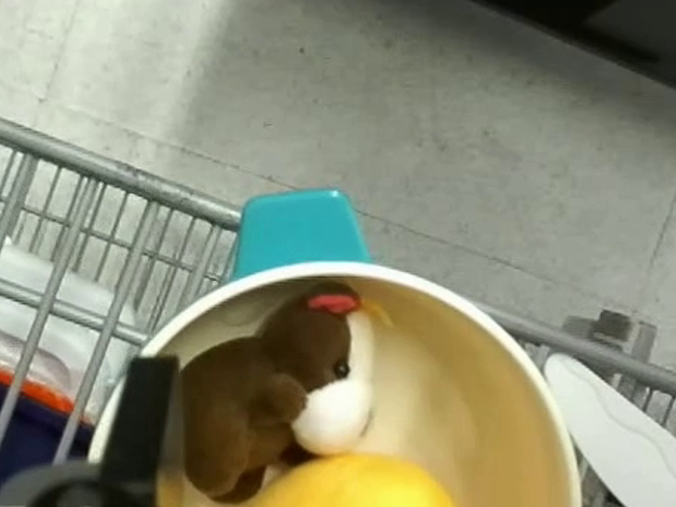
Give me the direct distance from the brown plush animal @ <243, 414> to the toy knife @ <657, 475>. 135 millimeters
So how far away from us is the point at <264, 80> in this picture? 1043 millimeters
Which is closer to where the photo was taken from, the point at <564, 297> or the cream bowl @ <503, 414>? the cream bowl @ <503, 414>
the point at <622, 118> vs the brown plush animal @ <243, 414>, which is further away the point at <622, 118>
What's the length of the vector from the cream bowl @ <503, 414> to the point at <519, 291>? 793 millimeters
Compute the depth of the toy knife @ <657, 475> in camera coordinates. 333 millimeters
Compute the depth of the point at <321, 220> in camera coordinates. 271 millimeters
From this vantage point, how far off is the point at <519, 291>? 1067 millimeters
